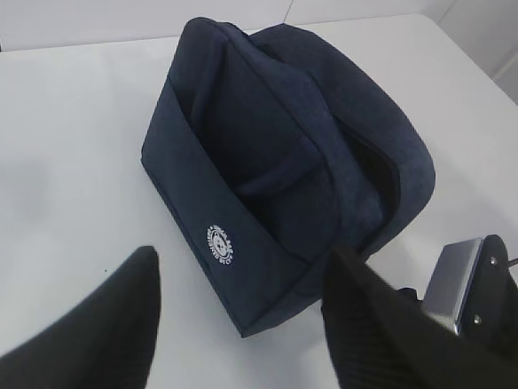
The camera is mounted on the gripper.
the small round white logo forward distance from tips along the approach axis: 208 mm
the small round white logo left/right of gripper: left
